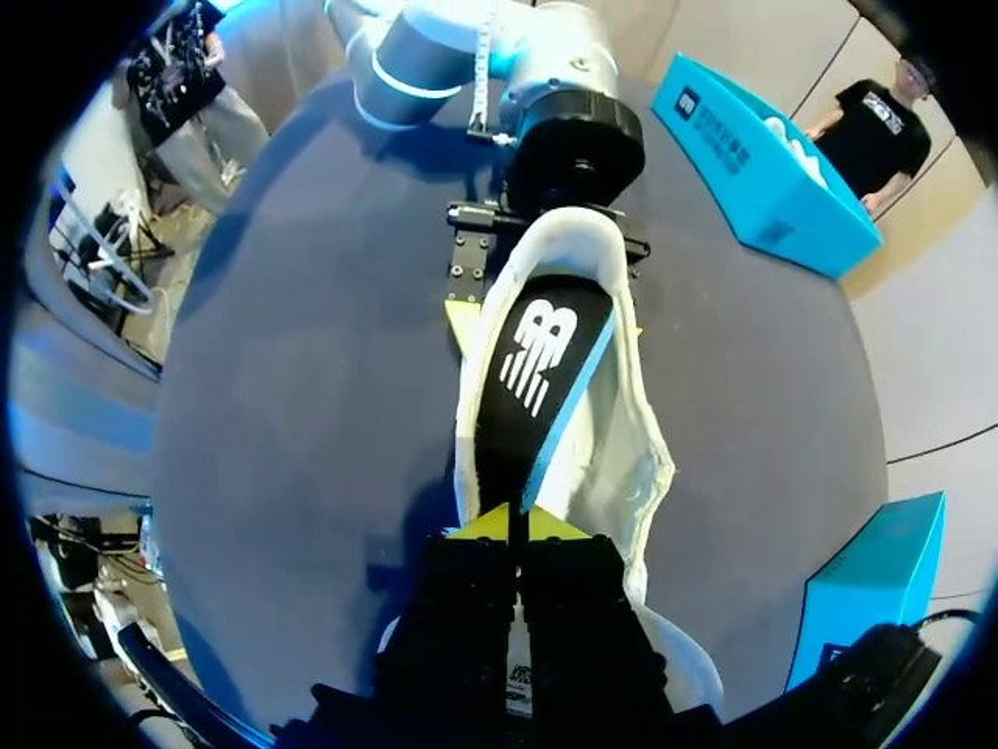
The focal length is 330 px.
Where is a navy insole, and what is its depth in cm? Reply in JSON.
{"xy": [555, 334], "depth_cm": 13.0}
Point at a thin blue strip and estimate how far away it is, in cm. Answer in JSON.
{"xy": [608, 334], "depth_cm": 12.9}
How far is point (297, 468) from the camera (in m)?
0.180
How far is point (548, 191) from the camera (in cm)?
16.9
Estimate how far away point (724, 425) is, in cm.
23.6
